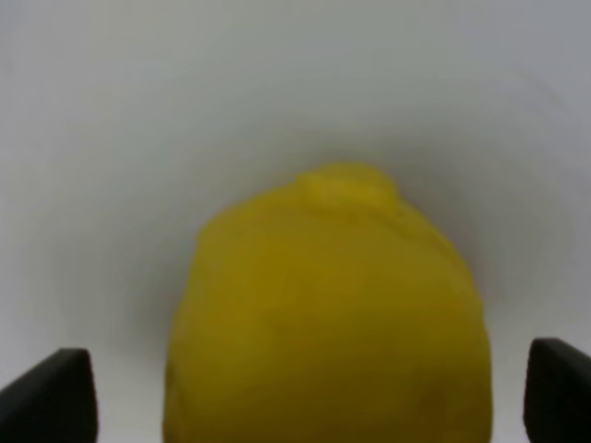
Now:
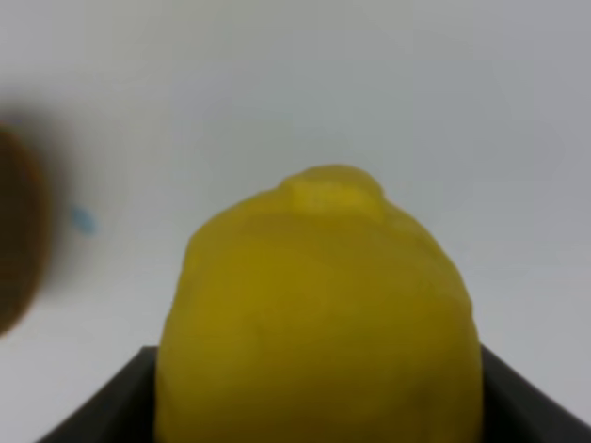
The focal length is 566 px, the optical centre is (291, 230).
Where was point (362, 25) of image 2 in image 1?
out of view
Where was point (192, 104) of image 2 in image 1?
out of view
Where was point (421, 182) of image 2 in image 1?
[554, 32]
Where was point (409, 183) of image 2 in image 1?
[533, 31]
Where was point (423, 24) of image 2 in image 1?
out of view
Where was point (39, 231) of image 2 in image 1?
out of view
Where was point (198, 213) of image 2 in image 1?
[125, 51]
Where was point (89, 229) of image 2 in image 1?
out of view
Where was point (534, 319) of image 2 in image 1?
out of view
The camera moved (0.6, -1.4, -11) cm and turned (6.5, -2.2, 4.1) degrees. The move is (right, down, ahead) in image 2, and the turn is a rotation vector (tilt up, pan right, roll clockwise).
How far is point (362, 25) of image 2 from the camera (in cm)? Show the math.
Same point in image 1: out of view, so can't triangulate
Depth ≈ 22.7 cm
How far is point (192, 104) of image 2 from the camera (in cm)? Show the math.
Same point in image 1: out of view, so can't triangulate
Depth ≈ 22.7 cm
